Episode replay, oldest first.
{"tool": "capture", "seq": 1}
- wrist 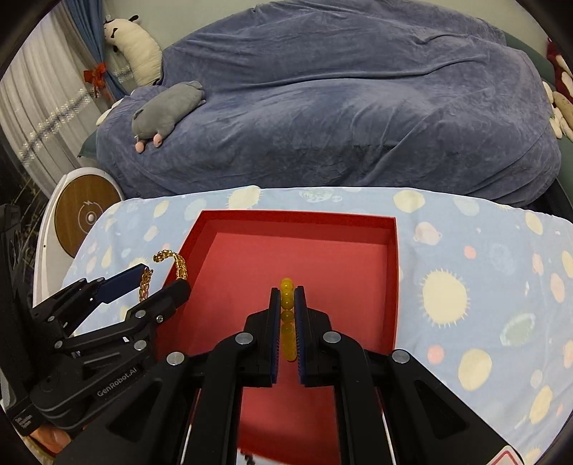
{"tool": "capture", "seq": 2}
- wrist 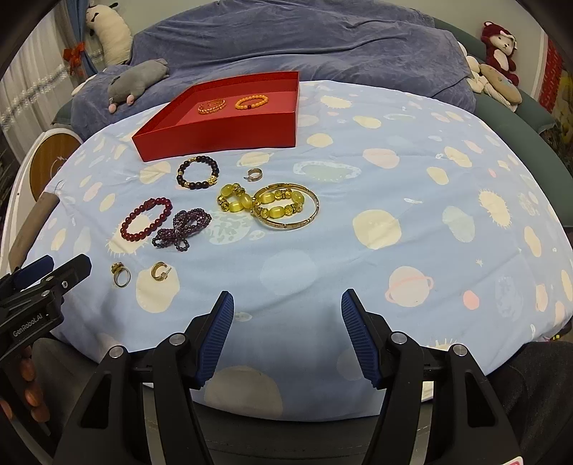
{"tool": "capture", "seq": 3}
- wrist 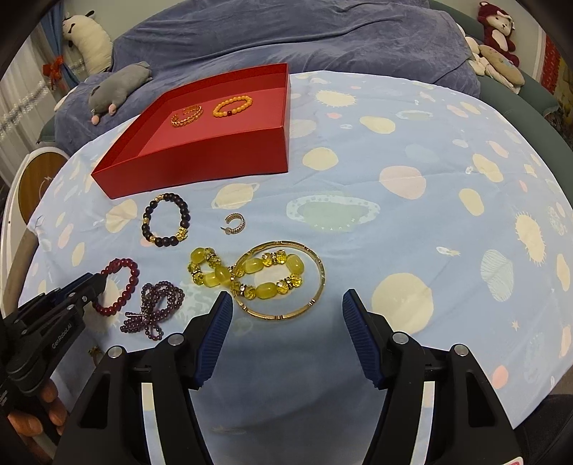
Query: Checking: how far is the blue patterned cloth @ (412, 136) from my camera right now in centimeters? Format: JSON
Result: {"result_cm": 21.5}
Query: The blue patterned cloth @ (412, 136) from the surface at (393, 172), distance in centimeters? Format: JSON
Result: {"result_cm": 8.5}
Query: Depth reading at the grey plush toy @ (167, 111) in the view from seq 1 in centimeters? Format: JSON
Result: {"result_cm": 75.0}
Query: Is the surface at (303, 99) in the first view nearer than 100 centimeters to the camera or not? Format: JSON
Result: {"result": true}
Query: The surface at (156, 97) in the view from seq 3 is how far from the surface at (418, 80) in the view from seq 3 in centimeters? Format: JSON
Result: {"result_cm": 109.1}
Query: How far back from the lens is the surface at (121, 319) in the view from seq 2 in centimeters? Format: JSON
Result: {"result_cm": 14.5}
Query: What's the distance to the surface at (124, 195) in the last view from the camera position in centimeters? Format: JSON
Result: {"result_cm": 21.4}
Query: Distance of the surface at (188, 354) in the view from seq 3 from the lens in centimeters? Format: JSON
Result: {"result_cm": 6.8}
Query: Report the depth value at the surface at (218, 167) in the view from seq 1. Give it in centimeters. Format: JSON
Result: {"result_cm": 77.4}
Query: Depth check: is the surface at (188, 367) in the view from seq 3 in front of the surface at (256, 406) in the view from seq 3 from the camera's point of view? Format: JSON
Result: {"result": true}
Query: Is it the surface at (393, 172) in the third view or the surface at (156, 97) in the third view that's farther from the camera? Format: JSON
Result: {"result": "surface at (156, 97) in the third view"}
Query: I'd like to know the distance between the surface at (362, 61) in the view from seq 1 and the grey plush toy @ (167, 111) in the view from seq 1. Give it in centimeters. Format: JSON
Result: {"result_cm": 87.1}
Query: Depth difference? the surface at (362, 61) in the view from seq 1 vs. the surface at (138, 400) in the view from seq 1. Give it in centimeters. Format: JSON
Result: {"result_cm": 63.1}
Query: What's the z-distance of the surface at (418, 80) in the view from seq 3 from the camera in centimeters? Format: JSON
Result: {"result_cm": 60.8}
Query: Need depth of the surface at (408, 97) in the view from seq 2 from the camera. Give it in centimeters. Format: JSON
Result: {"result_cm": 38.3}
